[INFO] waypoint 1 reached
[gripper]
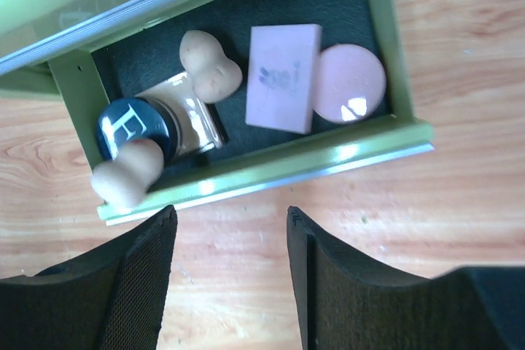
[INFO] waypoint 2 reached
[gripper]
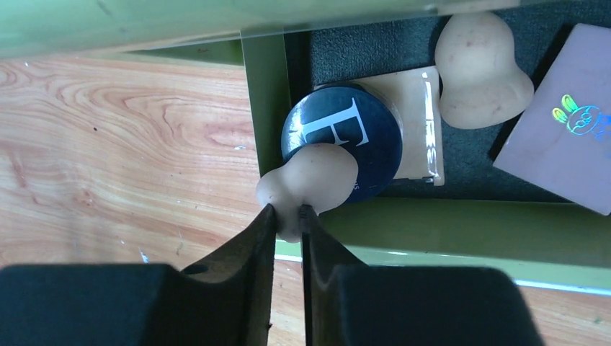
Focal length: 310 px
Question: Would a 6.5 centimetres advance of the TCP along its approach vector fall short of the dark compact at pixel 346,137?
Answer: No.

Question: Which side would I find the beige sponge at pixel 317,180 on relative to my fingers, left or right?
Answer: Looks like right.

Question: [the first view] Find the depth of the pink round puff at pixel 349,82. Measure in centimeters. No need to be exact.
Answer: It's about 22 centimetres away.

